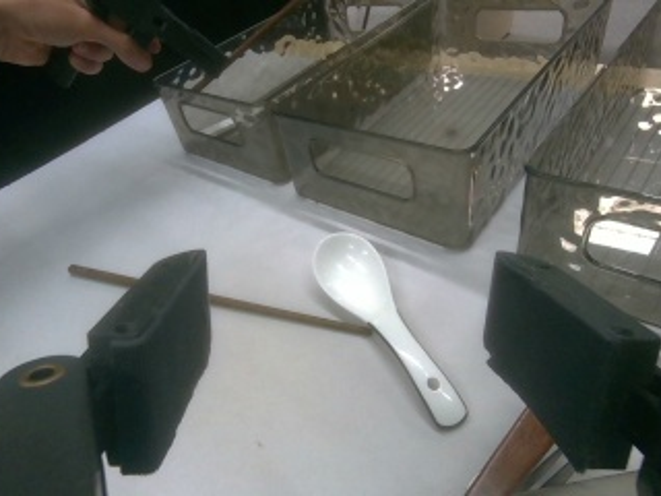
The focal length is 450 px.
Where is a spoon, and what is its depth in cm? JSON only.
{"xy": [348, 263], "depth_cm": 28.7}
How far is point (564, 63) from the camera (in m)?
0.31
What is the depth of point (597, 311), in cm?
7.2
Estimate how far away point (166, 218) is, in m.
0.39
